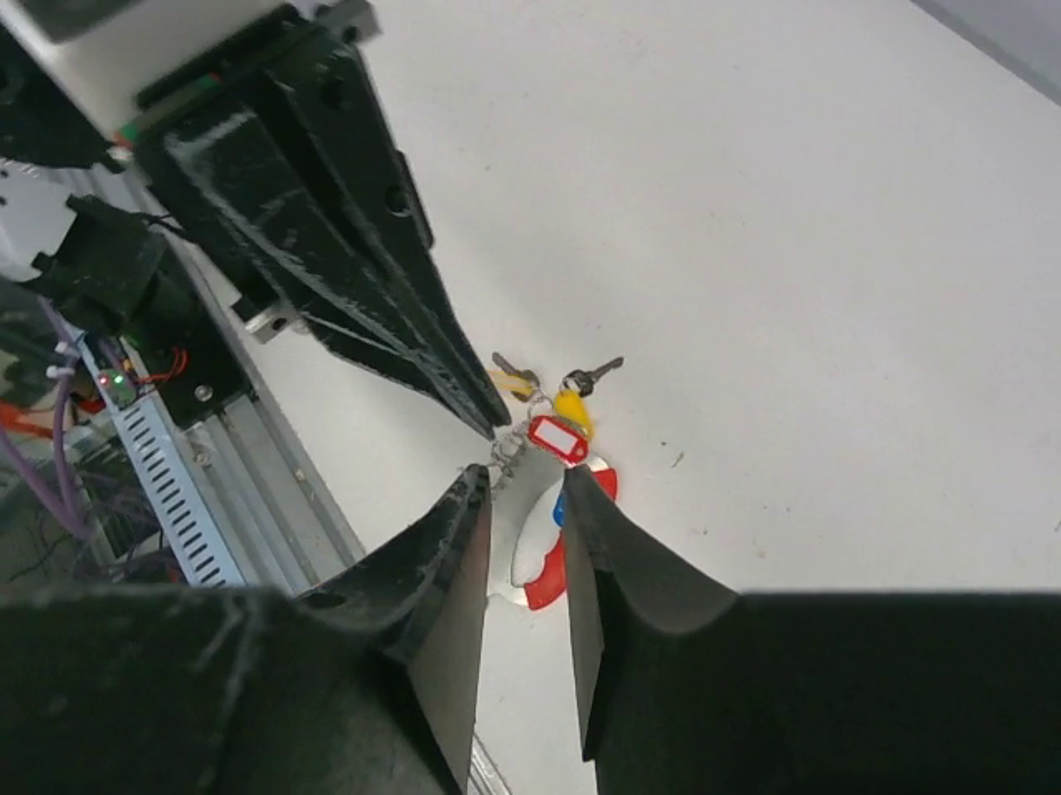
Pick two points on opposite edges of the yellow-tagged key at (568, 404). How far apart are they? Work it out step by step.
True span ≈ 3.8 cm
Endpoints: (556, 394), (593, 425)
Span in pixels = √((593 - 556)² + (425 - 394)²) = 48 px
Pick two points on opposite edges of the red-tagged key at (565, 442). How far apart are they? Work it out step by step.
True span ≈ 5.0 cm
Endpoints: (533, 422), (586, 456)
Span in pixels = √((586 - 533)² + (456 - 422)²) = 63 px
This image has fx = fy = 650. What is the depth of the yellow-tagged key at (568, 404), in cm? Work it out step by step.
Depth = focal length × true span / span in pixels = 650 × 3.8 / 48 = 51.5 cm
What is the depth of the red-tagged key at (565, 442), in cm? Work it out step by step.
Depth = focal length × true span / span in pixels = 650 × 5.0 / 63 = 51.6 cm
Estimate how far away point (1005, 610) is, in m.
0.03
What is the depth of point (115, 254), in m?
0.46
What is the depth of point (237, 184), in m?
0.16
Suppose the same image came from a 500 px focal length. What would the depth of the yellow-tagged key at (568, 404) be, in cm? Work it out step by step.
Depth = focal length × true span / span in pixels = 500 × 3.8 / 48 = 39.6 cm
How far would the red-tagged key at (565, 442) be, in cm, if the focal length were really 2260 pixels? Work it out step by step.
Depth = focal length × true span / span in pixels = 2260 × 5.0 / 63 = 179.4 cm
